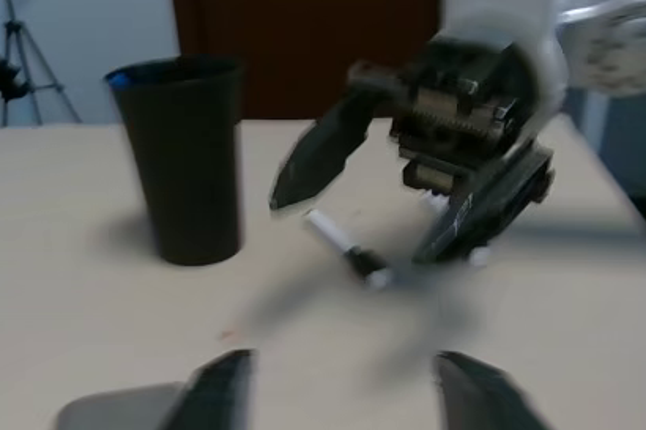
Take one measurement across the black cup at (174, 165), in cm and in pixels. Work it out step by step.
True span ≈ 12.9 cm
Opposite edges: (174, 60), (174, 262)
Span in the image = 262 − 60 = 202 px
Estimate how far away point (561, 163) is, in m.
0.504
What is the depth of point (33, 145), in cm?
66.6
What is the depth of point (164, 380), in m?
0.300
